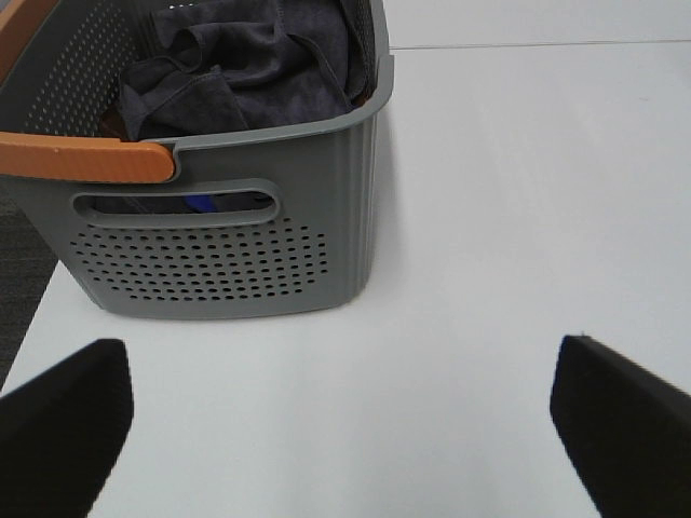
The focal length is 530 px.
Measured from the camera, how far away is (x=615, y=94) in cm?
61.6

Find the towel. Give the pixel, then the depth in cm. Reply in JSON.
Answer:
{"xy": [243, 65], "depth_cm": 53.5}

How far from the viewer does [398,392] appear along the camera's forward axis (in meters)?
0.383

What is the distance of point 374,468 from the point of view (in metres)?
0.348

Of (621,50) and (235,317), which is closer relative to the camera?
(235,317)

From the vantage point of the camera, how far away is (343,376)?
393mm

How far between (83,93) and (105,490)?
32.5 cm

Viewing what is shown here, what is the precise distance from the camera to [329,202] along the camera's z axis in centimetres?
33.0

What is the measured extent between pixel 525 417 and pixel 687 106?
439 millimetres

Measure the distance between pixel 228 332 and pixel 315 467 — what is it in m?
0.126

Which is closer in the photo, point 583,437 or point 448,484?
point 583,437

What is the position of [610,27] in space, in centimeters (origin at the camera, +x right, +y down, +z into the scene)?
(35.8, -27.9, 72.1)

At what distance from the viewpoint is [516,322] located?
41.8 cm

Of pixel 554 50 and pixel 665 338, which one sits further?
pixel 554 50

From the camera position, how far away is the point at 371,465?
350mm

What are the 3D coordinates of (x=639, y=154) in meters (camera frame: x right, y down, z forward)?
(0.300, -0.082, 0.546)

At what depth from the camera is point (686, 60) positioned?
0.661 metres

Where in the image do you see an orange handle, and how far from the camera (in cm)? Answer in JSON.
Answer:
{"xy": [87, 161], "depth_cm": 27.9}

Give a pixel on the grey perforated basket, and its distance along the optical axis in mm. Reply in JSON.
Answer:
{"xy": [228, 264], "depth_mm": 365}

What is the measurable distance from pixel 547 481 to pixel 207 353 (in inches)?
9.91
